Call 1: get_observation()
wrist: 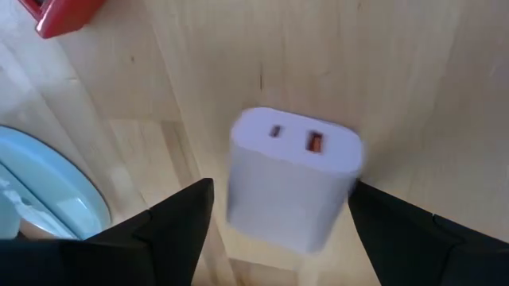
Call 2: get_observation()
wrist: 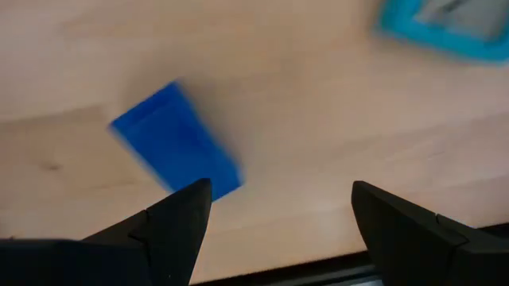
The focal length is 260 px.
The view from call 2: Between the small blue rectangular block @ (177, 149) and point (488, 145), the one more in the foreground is the small blue rectangular block @ (177, 149).
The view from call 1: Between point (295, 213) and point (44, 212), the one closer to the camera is point (295, 213).
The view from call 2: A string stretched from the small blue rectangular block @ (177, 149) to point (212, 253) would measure 9.6 cm.
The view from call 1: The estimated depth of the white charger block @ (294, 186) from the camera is 8.4 cm.
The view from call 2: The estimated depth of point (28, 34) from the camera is 11.4 cm.
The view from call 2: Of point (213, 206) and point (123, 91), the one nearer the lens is point (123, 91).
